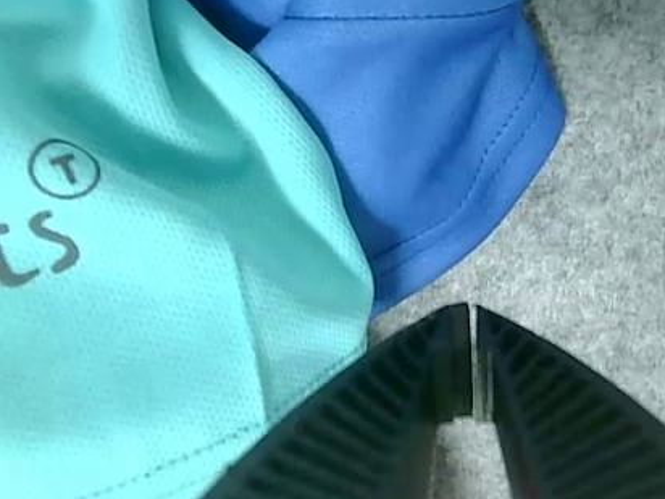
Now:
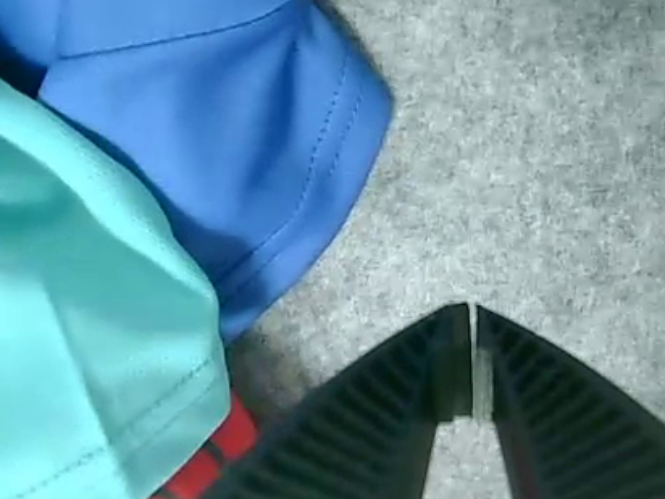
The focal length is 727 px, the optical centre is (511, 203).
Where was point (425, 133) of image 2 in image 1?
[589, 152]
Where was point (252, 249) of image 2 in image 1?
[401, 241]
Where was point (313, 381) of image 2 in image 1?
hidden
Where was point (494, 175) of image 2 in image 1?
[648, 205]
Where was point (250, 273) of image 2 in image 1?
[388, 266]
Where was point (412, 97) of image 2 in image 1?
[585, 115]
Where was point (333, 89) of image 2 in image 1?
[519, 95]
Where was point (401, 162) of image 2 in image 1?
[559, 177]
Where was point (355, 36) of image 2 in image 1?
[544, 45]
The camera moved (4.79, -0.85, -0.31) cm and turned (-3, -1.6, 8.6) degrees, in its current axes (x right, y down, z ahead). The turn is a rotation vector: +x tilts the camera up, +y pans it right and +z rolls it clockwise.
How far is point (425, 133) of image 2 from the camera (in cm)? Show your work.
In image 1: (589, 152)
Lens distortion: small
With the camera's turn undone = (589, 152) rotated by (3, 1.6, -8.6) degrees = (599, 101)
Shift in x = 599 - 425 = 174 px
Pixels from centre = 599 - 511 = 88 px
Depth = (focal length · move right - pixels from centre · move ahead) / shift = (727 · 4.79 - 88 · (-0.31)) / 174 = (3482.33 - (-27.28)) / 174 = 3509.61 / 174 = 20.2 cm
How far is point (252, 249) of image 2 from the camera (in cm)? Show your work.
In image 1: (401, 241)
Lens distortion: small
With the camera's turn undone = (401, 241) rotated by (3, 1.6, -8.6) degrees = (426, 217)
Shift in x = 426 - 252 = 174 px
Pixels from centre = 426 - 511 = -85 px
Depth = (focal length · move right - pixels from centre · move ahead) / shift = (727 · 4.79 - (-85) · (-0.31)) / 174 = (3482.33 - 26.35) / 174 = 3455.98 / 174 = 19.9 cm
